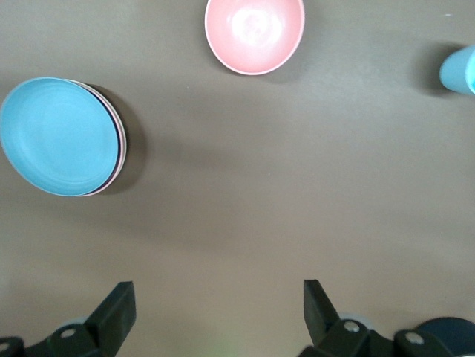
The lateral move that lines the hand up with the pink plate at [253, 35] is 0.035 metres right.
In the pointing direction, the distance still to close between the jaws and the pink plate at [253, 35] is 0.301 metres.
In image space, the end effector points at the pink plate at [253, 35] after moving up.
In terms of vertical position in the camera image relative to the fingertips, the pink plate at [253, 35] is further up.
